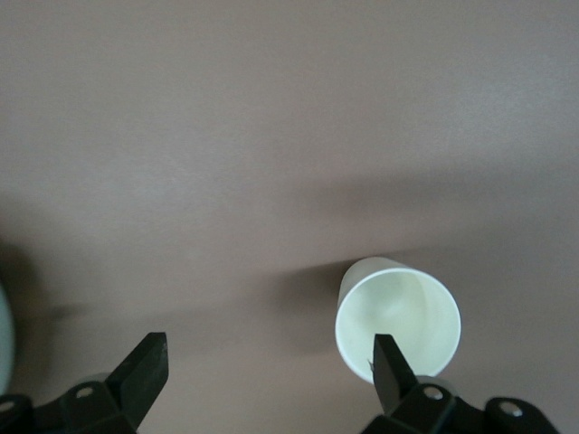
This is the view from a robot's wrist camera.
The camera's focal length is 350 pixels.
Along the viewing direction, how far away is the white cup at <386, 297>? Give it in millimetres. Answer: Around 298 millimeters
Determine the left-right offset of the white cup at <386, 297> from the fingertips. Give it in millimetres. Answer: 90 millimeters to the right
